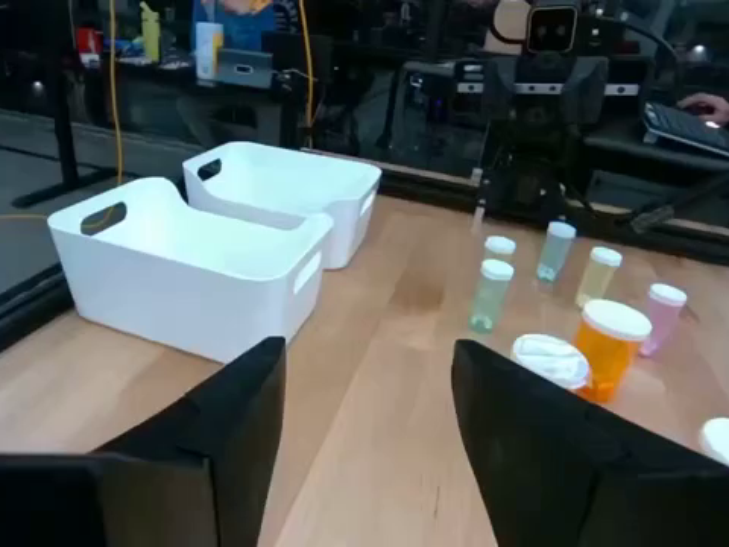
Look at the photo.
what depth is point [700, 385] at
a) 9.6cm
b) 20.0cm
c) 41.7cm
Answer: c) 41.7cm
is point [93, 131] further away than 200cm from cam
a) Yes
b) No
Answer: a) Yes
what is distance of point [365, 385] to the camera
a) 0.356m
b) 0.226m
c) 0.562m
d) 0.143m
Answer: a) 0.356m
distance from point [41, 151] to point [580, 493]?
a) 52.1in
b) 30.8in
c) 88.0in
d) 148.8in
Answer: d) 148.8in
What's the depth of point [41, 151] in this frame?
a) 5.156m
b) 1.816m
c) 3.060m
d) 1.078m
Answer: c) 3.060m
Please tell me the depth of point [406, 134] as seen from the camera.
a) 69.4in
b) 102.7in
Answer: b) 102.7in
